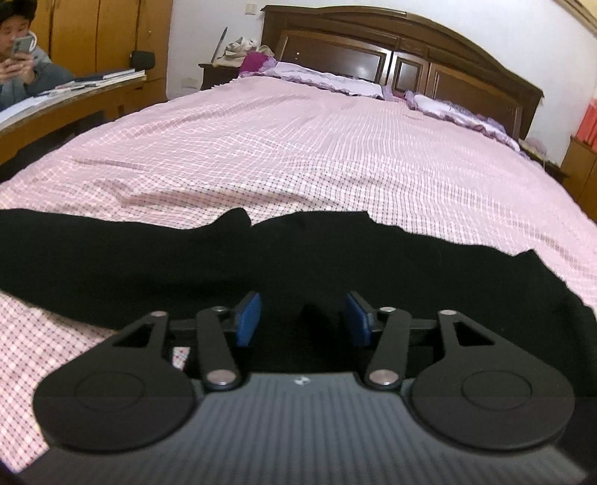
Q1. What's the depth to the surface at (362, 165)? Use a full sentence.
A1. By my estimate, the surface at (362, 165) is 0.43m from the camera.

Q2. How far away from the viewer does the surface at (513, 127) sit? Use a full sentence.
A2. Seen from the camera, the surface at (513, 127) lies at a depth of 1.49m.

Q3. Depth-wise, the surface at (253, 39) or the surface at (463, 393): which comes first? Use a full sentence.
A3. Of the surface at (253, 39) and the surface at (463, 393), the lower depth value goes to the surface at (463, 393).

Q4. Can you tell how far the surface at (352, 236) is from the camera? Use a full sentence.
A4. The camera sees the surface at (352, 236) at a depth of 0.28m.

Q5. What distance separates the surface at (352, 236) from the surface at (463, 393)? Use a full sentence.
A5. A straight line from the surface at (352, 236) to the surface at (463, 393) would be 0.24m long.

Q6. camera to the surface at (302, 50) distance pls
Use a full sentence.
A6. Along the camera's viewing axis, the surface at (302, 50) is 1.66m out.

